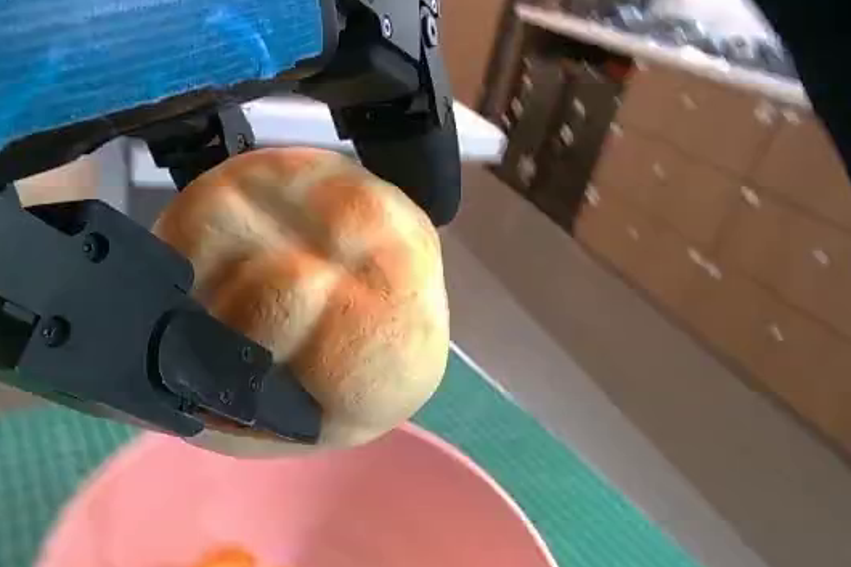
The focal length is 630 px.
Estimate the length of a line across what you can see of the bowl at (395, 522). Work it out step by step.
Actual size ≈ 19.4 cm
Opposite edges: (55, 523), (530, 523)
Size in pixels = 530 - 55 = 475 px
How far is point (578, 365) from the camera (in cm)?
193.6
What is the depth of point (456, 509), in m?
0.30
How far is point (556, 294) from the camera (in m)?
2.35
